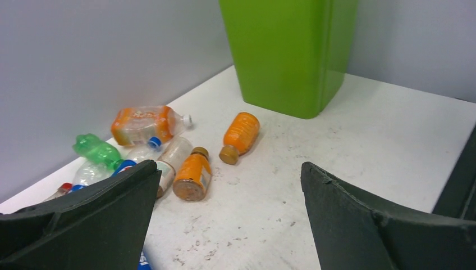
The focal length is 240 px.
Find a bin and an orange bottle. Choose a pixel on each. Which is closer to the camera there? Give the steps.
Bin: at (289, 35), depth ≈ 47.7 cm
Orange bottle: at (242, 132), depth ≈ 53.1 cm
Compare the depths: 47.7 < 53.1
Closer to the camera: bin
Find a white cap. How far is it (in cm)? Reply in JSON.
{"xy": [187, 118], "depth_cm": 63.4}
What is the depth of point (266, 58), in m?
0.550
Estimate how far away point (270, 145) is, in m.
0.561
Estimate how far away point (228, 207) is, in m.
0.459
